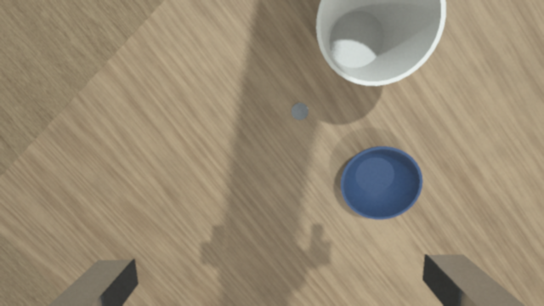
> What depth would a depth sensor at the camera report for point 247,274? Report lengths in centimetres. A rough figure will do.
Close to 40 cm.
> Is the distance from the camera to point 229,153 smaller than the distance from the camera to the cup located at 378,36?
No
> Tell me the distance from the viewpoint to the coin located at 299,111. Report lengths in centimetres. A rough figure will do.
I'd say 32 cm.
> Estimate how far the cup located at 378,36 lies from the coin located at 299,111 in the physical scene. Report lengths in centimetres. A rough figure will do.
Somewhere around 12 cm.
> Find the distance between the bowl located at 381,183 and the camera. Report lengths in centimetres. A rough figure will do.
That's 33 cm.
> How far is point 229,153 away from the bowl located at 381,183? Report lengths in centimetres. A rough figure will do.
I get 19 cm.
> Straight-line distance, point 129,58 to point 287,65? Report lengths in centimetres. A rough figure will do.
That's roughly 20 cm.
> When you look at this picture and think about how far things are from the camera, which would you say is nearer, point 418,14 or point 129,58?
Point 418,14, I think.
